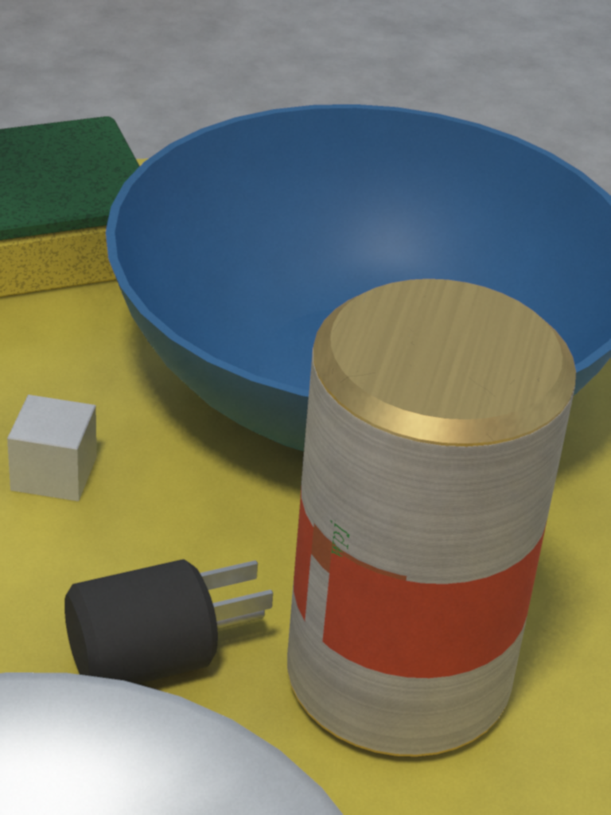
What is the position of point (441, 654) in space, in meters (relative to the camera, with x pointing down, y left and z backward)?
(0.065, -0.036, -0.445)

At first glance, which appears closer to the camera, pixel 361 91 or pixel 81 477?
pixel 81 477

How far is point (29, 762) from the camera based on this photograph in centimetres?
45.1

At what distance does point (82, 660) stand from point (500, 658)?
0.385ft

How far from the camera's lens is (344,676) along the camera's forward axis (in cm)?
45.8

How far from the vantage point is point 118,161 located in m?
0.653

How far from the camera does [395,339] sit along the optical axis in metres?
0.422

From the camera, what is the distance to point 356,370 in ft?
1.349

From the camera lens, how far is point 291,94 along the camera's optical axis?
2190mm

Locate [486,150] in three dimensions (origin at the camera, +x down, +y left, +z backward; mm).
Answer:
(-96, -68, -634)

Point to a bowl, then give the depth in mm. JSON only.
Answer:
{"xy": [339, 231], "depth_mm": 646}

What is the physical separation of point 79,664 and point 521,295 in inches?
9.05

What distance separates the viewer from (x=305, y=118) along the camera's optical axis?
0.637 metres

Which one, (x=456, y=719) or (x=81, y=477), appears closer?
(x=456, y=719)

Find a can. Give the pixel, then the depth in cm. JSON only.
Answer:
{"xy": [422, 511], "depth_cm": 41.3}

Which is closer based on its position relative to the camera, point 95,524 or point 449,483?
point 449,483

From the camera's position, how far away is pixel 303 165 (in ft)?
2.106

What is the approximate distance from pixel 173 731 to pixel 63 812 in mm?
36

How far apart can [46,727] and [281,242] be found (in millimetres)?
244
